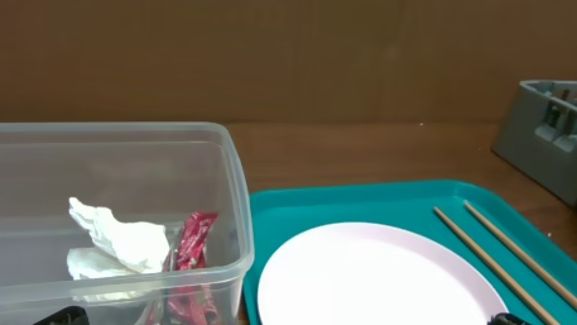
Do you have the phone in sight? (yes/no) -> No
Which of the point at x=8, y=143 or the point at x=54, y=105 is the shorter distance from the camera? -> The point at x=8, y=143
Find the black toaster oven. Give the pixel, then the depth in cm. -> I'd need a view that shows the black toaster oven, and this one doesn't.
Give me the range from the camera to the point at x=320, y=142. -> 57.9 cm
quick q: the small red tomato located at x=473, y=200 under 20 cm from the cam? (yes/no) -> I don't see the small red tomato anywhere in the frame.
